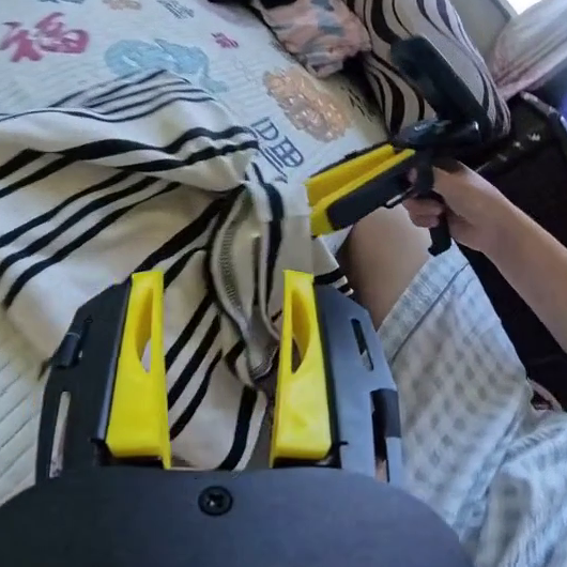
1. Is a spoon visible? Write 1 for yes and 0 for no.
0
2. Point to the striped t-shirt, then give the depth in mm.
(101, 190), 175 mm
